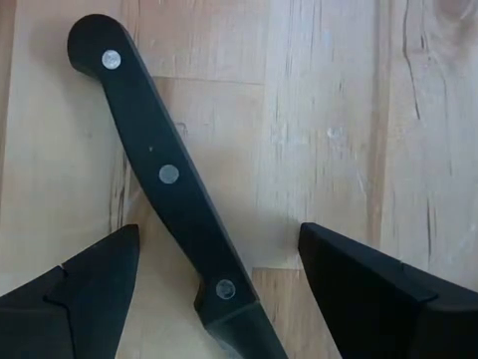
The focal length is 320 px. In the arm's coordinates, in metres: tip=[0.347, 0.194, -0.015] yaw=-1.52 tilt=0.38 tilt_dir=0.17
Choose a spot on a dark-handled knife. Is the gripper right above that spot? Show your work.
Dark-handled knife: at (167, 179)
Going straight down, the gripper lands at: (227, 234)
Error right in the picture: about -0.019 m
Error up in the picture: about 0.018 m
Picture right, in the arm's axes = (cos(yaw), sin(yaw)) = (cos(-1.52), sin(-1.52)) = (0.051, -0.999)
Picture up, in the arm's axes = (-sin(yaw), cos(yaw)) = (0.999, 0.051)
Move = error right * picture right + error up * picture up = -0.019 * (0.051, -0.999) + 0.018 * (0.999, 0.051) = (0.017, 0.020) m
Target = tip + move = (0.347, 0.194) + (0.017, 0.020) = (0.364, 0.214) m
Distance to move = sqrt(0.017^2 + 0.020^2) = 0.026 m
Lined up (within 0.02 m)? 0.026 >= 0.02, so no
